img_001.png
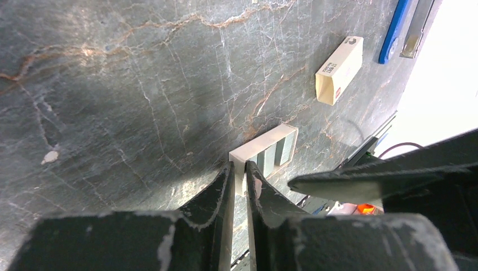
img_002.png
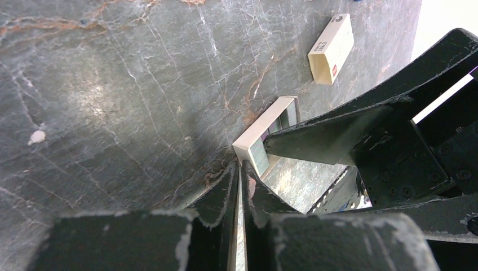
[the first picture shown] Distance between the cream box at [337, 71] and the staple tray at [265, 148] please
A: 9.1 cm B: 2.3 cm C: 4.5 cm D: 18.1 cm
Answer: A
